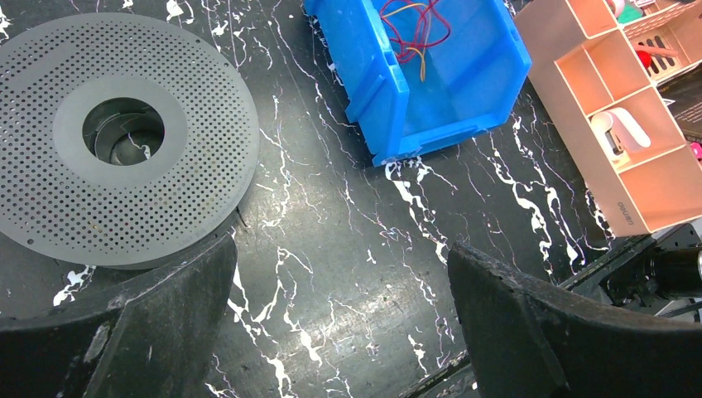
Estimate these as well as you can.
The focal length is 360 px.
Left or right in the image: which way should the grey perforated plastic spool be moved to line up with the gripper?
right

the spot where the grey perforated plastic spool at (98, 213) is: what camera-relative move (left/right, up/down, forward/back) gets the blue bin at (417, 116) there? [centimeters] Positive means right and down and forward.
-25.6, 10.8, -17.1

